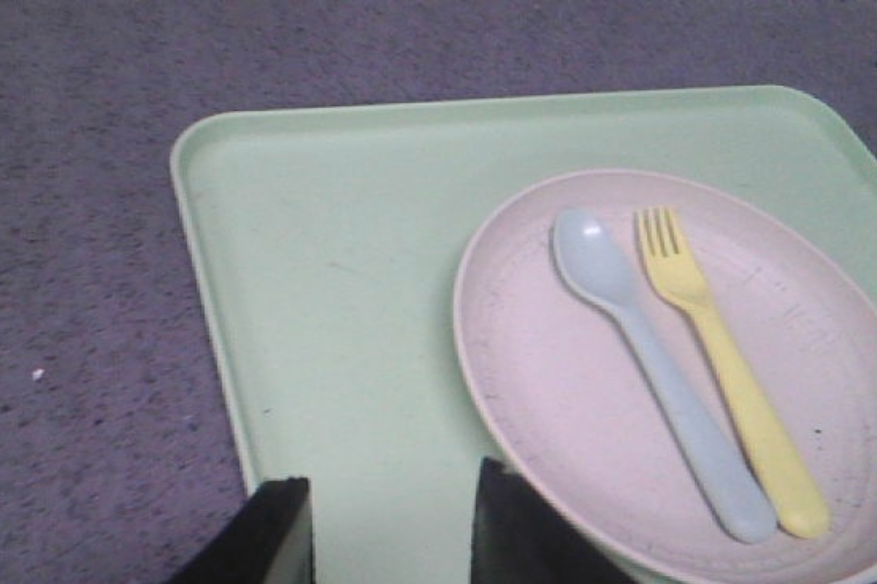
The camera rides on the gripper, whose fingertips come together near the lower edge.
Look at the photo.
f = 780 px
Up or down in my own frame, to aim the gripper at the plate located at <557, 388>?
Down
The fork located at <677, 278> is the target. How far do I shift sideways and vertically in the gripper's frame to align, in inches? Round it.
Right 5 in / down 1 in
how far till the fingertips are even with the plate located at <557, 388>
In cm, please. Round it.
20 cm
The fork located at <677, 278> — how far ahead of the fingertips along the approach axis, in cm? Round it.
25 cm
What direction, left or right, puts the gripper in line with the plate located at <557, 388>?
Right
